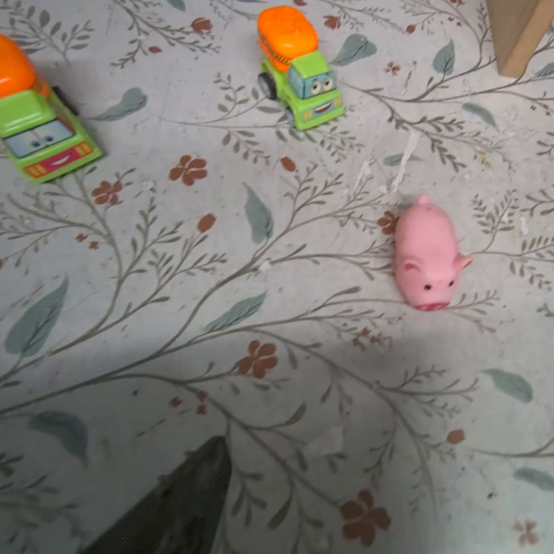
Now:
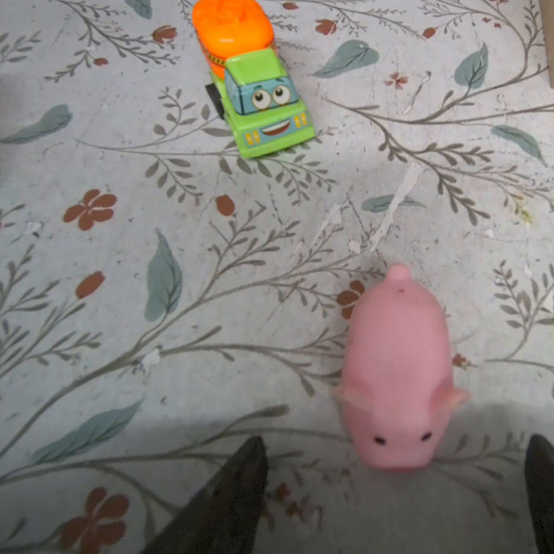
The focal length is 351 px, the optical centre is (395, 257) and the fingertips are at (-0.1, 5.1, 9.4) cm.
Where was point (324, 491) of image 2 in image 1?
[389, 329]
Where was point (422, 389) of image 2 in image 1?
[448, 258]
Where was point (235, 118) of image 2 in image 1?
[296, 101]
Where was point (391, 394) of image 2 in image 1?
[432, 261]
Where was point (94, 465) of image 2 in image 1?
[247, 329]
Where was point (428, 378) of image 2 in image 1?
[450, 253]
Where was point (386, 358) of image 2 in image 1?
[426, 243]
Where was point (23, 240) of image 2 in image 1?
[144, 194]
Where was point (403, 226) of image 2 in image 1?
[412, 174]
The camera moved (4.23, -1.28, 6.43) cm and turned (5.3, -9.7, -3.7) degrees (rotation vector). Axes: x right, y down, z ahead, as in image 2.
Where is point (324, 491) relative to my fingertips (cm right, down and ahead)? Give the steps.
In image 1: (389, 329)
Lens distortion: small
Without the rotation = (389, 329) rotated by (-5.3, 9.7, 3.7) degrees = (444, 366)
Parallax in y = 366 - 491 = -125 px
Pixels from centre = 366 - 257 = 109 px
Depth = (focal length * move down - pixels from centre * move ahead) / parallax = (351 * (-1.28) - 109 * 6.43) / (-125) = (-449.28 - 700.87) / (-125) = -1150.15 / (-125) = 9.2 cm
Right of the camera ≈ -1.9 cm
Down from the camera ≈ 5.8 cm
From the fingertips = (right, down, depth) - fingertips = (-1.9, 5.8, 9.2) - (-0.1, 5.1, 9.4) = (-1.8, 0.7, -0.2) cm
Between the fingers? yes
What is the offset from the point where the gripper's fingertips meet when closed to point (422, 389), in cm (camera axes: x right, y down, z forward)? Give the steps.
In image 1: (448, 258)
Lens distortion: small
Without the rotation = (448, 258) rotated by (-5.3, 9.7, 3.7) degrees = (510, 297)
Parallax in y = 297 - 389 = -92 px
Pixels from centre = 297 - 257 = 40 px
Depth = (focal length * move down - pixels from centre * move ahead) / parallax = (351 * (-1.28) - 40 * 6.43) / (-92) = (-449.28 - 257.2) / (-92) = -706.48 / (-92) = 7.7 cm
Right of the camera ≈ 0.6 cm
Down from the camera ≈ 2.7 cm
From the fingertips = (right, down, depth) - fingertips = (0.6, 2.7, 7.7) - (-0.1, 5.1, 9.4) = (0.7, -2.4, -1.7) cm
Between the fingers? no
